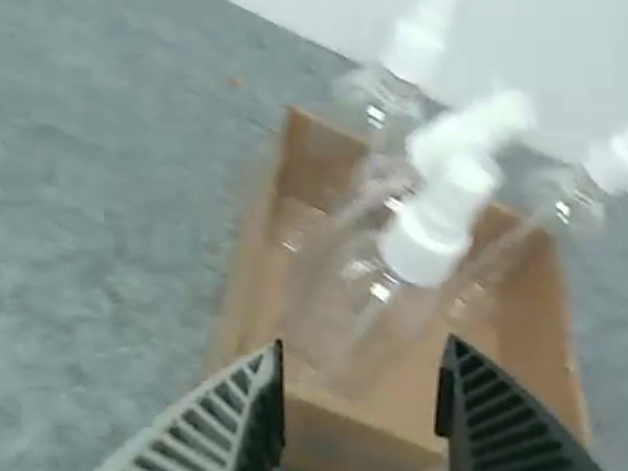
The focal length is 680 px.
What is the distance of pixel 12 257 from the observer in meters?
0.26

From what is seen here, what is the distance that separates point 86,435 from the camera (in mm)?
234

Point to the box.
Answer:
(341, 430)

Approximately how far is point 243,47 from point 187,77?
0.06 m

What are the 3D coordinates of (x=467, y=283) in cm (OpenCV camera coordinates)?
(8.4, 2.6, 36.6)

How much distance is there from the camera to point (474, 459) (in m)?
0.10

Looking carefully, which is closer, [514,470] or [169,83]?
[514,470]

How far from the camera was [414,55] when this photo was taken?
11.63 inches

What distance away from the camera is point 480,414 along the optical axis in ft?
0.35

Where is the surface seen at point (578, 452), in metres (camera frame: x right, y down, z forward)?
(0.038, 0.031, 0.095)

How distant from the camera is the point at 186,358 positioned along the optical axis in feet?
0.86

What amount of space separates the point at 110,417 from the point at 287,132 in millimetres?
165

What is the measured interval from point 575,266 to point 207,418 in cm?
36.7

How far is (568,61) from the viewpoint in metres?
0.51

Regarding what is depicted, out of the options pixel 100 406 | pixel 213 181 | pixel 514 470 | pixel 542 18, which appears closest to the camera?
pixel 514 470

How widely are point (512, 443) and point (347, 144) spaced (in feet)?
0.86

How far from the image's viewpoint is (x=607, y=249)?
1.496ft

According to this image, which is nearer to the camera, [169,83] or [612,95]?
[169,83]
